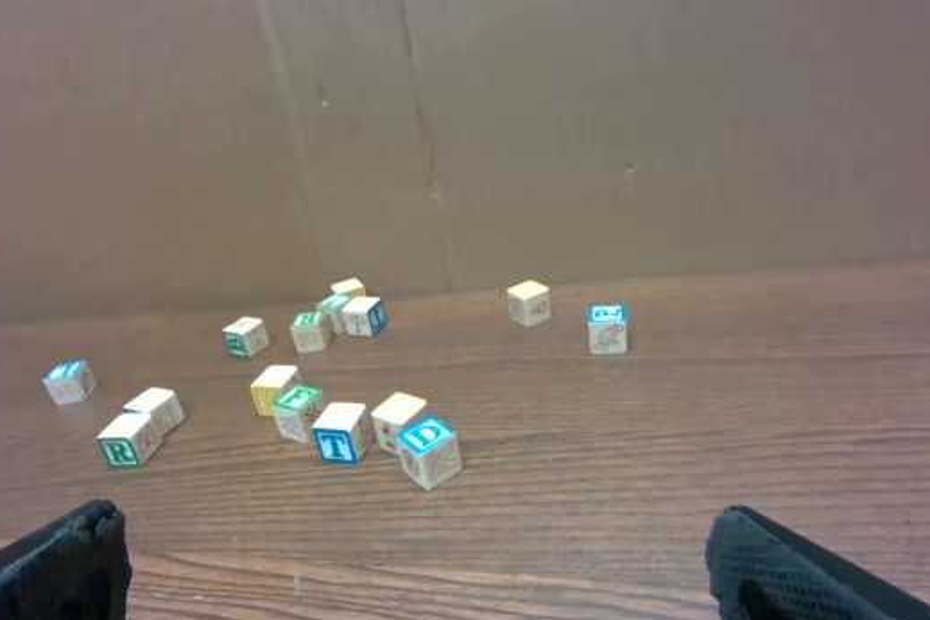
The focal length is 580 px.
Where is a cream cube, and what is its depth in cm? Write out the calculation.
Pixel: (404, 405)
Edges: (378, 444), (407, 394)
Span in pixels = sqrt((407 - 378)^2 + (444 - 394)^2) = 58 px
Actual span ≈ 4.0 cm
Distance from the camera = focal length * actual span / span in pixels = 580 * 4.0 / 58 = 40.0 cm
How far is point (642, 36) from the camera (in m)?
0.503
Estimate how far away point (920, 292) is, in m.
0.479
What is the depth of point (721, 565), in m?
0.092
